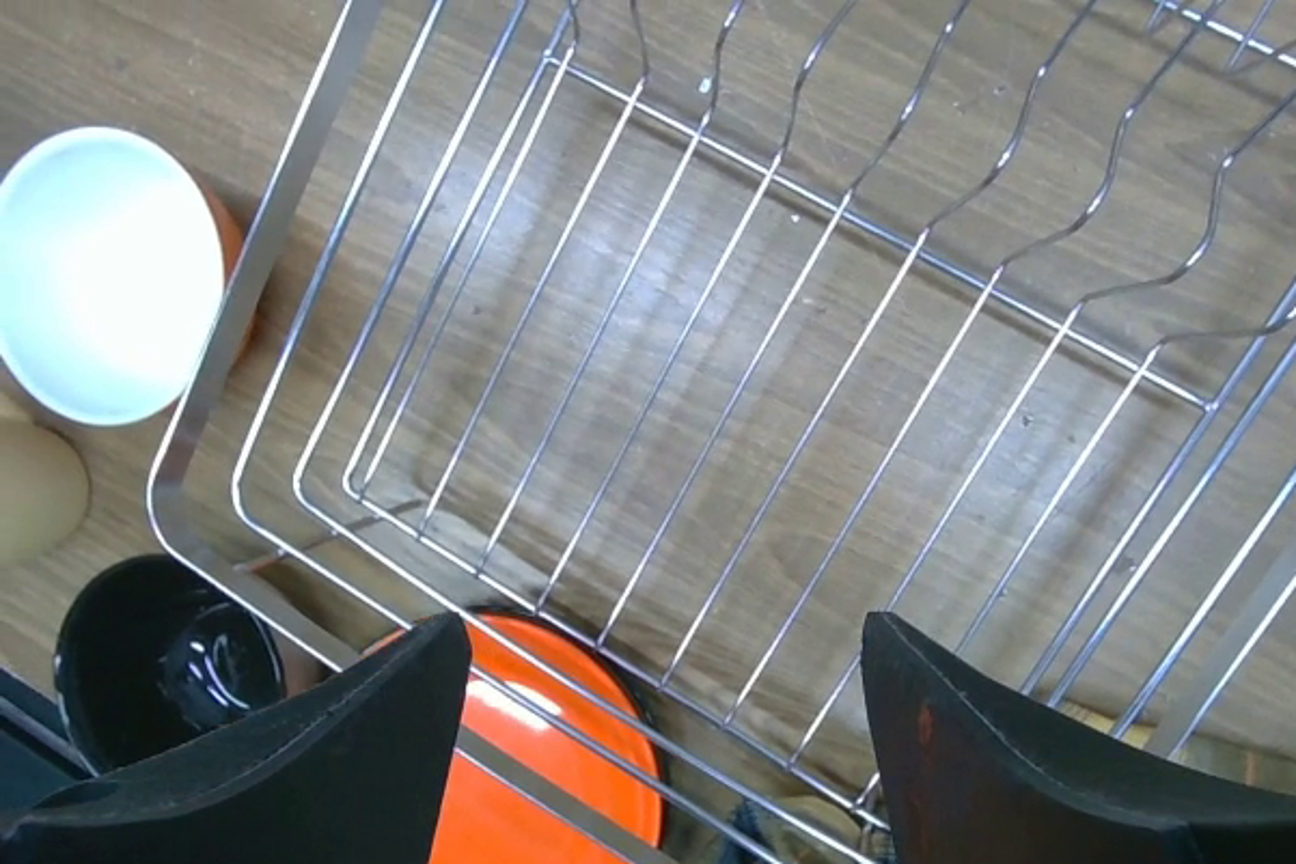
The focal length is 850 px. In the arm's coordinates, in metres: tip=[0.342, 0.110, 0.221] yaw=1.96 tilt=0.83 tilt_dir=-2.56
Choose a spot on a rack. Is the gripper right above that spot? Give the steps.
Rack: at (712, 367)
Going straight down, the gripper lands at: (781, 540)
Gap right in the picture ~ -0.028 m
Gap up in the picture ~ 0.071 m
Picture right, in the arm's axes = (cos(yaw), sin(yaw)) = (cos(1.96), sin(1.96)) = (-0.379, 0.925)
Picture up, in the arm's axes = (-sin(yaw), cos(yaw)) = (-0.925, -0.379)
Move = gap right * picture right + gap up * picture up = -0.028 * (-0.379, 0.925) + 0.071 * (-0.925, -0.379) = (-0.055, -0.053) m
Goal = tip + move = (0.342, 0.110) + (-0.055, -0.053) = (0.287, 0.057) m
Distance to move = sqrt((-0.055)**2 + (-0.053)**2) = 0.076 m
Lined up (within 0.02 m)? 0.076 >= 0.02, so no
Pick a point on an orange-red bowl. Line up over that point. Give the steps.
Orange-red bowl: at (529, 841)
Going straight down, the gripper lands at: (781, 540)
Gap right in the picture ~ -0.102 m
Gap up in the picture ~ -0.123 m
Picture right, in the arm's axes = (cos(yaw), sin(yaw)) = (cos(1.96), sin(1.96)) = (-0.379, 0.925)
Picture up, in the arm's axes = (-sin(yaw), cos(yaw)) = (-0.925, -0.379)
Move = gap right * picture right + gap up * picture up = -0.102 * (-0.379, 0.925) + (-0.123) * (-0.925, -0.379) = (0.152, -0.048) m
Goal = tip + move = (0.342, 0.110) + (0.152, -0.048) = (0.494, 0.062) m
Distance to move = sqrt(0.152**2 + (-0.048)**2) = 0.159 m
Lined up to begin with (within 0.02 m)? 0.159 >= 0.02, so no
